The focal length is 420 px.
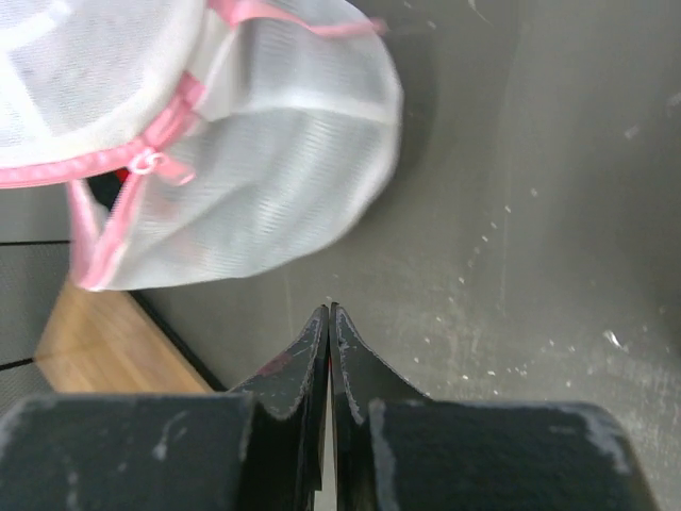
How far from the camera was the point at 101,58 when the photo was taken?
0.155 meters

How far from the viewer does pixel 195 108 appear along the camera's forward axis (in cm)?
15.5

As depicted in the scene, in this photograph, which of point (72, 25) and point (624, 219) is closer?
point (72, 25)

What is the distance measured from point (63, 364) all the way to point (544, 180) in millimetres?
468

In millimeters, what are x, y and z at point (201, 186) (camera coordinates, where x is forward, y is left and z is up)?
(168, 56, 29)

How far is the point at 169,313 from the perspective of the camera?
36.7cm

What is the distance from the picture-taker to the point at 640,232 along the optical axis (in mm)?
209

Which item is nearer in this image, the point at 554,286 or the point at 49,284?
the point at 554,286

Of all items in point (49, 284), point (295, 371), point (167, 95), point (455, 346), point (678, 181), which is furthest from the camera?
point (49, 284)

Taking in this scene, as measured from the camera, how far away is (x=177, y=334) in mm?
364

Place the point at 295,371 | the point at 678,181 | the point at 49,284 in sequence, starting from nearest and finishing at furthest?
1. the point at 295,371
2. the point at 678,181
3. the point at 49,284

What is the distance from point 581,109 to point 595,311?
0.352 ft

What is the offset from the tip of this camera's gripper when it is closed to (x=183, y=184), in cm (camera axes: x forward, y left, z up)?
(1.6, 5.9, 5.0)

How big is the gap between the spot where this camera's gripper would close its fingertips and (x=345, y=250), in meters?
0.139

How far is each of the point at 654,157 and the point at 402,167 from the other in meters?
0.131

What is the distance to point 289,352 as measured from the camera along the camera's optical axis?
0.327 ft

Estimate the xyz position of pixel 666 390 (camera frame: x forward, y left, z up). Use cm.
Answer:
(20.7, -16.4, -6.6)

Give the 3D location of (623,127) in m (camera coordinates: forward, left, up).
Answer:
(0.210, -0.144, 0.067)

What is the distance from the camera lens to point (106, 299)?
387 mm

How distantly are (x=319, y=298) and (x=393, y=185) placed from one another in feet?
0.307

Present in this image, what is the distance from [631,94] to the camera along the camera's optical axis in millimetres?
208

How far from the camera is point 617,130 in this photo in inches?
8.31

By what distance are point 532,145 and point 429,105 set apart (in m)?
0.065

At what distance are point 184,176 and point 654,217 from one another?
22.3 centimetres

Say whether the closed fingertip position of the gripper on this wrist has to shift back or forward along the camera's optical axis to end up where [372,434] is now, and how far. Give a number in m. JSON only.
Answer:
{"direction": "back", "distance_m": 0.116}

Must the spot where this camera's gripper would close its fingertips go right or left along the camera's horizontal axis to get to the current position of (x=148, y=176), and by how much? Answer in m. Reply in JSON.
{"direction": "left", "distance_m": 0.069}
